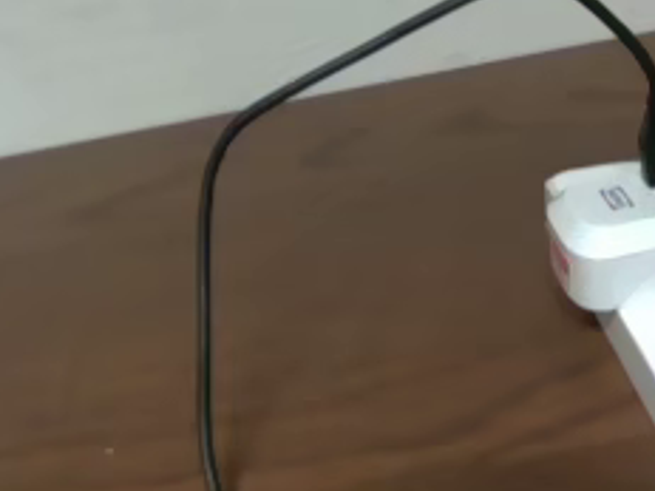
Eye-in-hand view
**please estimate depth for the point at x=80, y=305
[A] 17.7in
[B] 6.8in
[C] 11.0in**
A

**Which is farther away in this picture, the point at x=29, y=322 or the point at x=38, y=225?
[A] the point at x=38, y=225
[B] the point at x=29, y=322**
A

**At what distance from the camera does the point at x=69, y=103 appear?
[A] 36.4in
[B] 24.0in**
B

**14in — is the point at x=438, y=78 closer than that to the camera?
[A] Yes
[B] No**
B

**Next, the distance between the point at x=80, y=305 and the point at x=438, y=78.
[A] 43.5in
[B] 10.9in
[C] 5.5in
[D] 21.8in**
B

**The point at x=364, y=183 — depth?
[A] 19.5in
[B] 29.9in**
A

